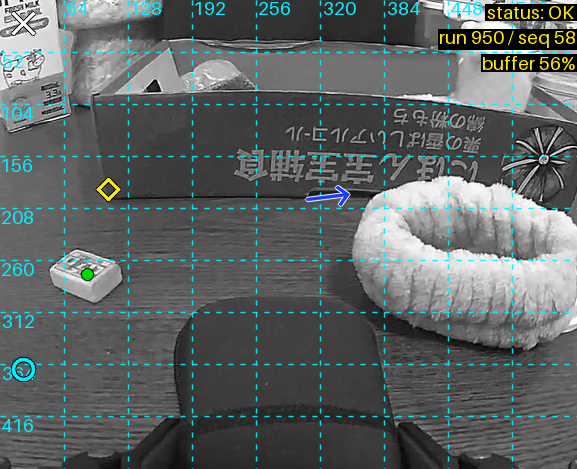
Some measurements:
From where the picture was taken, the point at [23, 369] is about 0.19 m away.
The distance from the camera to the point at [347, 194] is 0.33 m.
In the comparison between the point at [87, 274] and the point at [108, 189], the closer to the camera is the point at [87, 274].
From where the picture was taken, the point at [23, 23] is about 0.42 m away.
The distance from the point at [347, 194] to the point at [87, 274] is 0.17 m.
